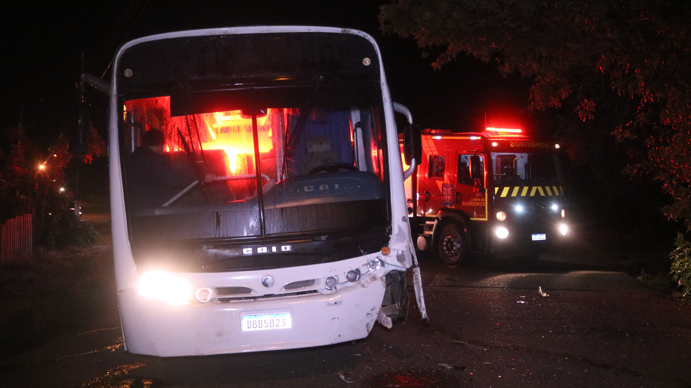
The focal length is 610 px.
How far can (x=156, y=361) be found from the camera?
6125 mm

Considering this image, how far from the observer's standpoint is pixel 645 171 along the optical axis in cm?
1496

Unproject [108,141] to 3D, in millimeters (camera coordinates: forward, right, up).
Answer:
(5508, -2126, 468)

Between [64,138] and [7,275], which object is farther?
[64,138]

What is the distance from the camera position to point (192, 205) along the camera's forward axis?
5.24 meters

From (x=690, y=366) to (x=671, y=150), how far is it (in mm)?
4434

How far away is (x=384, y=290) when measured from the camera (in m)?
5.29

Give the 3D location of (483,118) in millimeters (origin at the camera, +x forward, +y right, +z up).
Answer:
(14297, 3211, 1755)

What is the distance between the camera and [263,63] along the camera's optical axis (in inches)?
216

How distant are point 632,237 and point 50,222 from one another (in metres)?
17.1

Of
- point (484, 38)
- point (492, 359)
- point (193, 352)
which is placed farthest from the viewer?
point (484, 38)

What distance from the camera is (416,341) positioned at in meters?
6.61

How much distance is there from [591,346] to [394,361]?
2.10 m

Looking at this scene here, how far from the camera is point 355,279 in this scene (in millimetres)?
5223

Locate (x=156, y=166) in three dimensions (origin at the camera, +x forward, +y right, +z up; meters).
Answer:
(5.53, -1.70, 0.25)

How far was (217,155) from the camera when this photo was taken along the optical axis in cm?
564

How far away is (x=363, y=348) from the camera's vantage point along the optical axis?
6.37 m

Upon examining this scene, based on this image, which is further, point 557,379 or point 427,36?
point 427,36

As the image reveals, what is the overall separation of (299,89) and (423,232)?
8.54 metres

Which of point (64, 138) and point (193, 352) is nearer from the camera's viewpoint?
point (193, 352)

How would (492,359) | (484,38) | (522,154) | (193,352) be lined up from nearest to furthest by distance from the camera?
1. (193,352)
2. (492,359)
3. (484,38)
4. (522,154)

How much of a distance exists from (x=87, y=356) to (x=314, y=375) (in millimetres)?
2474

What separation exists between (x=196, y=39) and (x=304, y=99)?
1.11m
